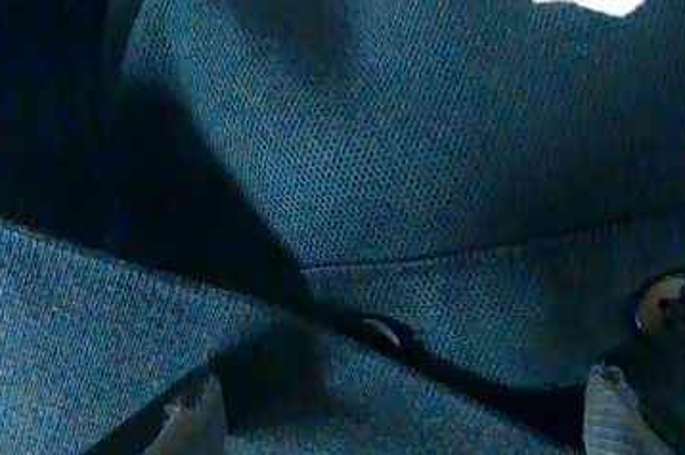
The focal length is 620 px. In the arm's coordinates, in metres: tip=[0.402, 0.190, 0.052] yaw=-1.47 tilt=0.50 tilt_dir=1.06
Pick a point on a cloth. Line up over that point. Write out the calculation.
Cloth: pixel (217, 115)
Where the gripper would land: (398, 414)
Error right in the picture ≈ -0.031 m
Error up in the picture ≈ 0.044 m
Picture right, in the arm's axes = (cos(yaw), sin(yaw)) = (cos(-1.47), sin(-1.47)) = (0.101, -0.995)
Picture up, in the arm's axes = (-sin(yaw), cos(yaw)) = (0.995, 0.101)
Move = error right × picture right + error up × picture up = -0.031 × (0.101, -0.995) + 0.044 × (0.995, 0.101) = (0.041, 0.035) m
Target = tip + move = (0.402, 0.190) + (0.041, 0.035) = (0.443, 0.225) m
Length of the move = √(0.041² + 0.035²) = 0.054 m
Lined up before moving (within 0.02 m)? 0.054 ≥ 0.02, so no
